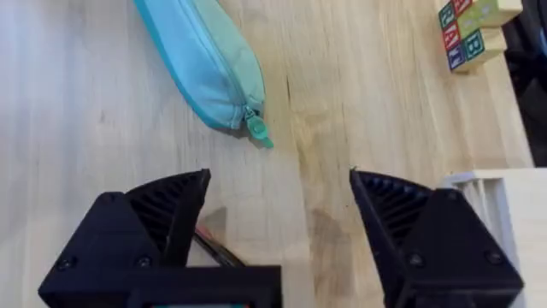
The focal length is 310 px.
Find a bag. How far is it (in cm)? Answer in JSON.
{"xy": [208, 55], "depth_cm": 28.1}
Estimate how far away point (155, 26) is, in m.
0.338
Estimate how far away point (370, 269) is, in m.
0.351
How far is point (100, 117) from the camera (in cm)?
34.2
